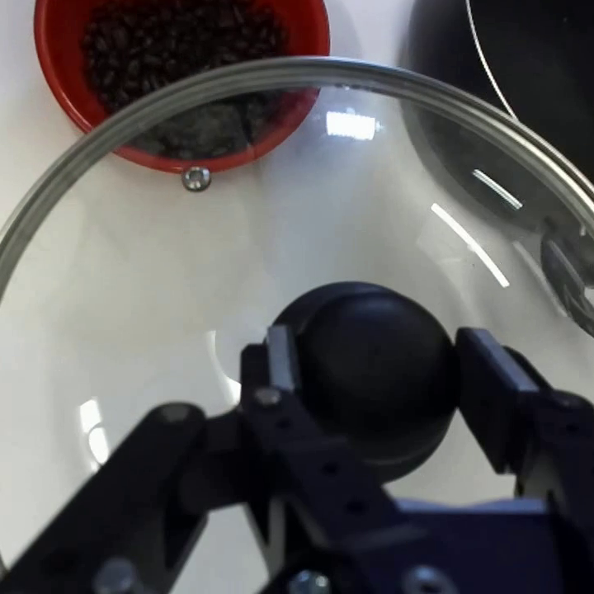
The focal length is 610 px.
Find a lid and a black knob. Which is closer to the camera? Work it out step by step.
Lid: pixel (143, 275), depth ≈ 21.5 cm
Black knob: pixel (378, 357), depth ≈ 15.8 cm
Comparison: 15.8 < 21.5
Answer: black knob
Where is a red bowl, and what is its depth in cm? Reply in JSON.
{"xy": [66, 58], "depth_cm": 33.9}
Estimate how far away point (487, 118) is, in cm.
23.2
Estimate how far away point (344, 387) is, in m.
0.15
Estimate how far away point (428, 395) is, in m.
0.15
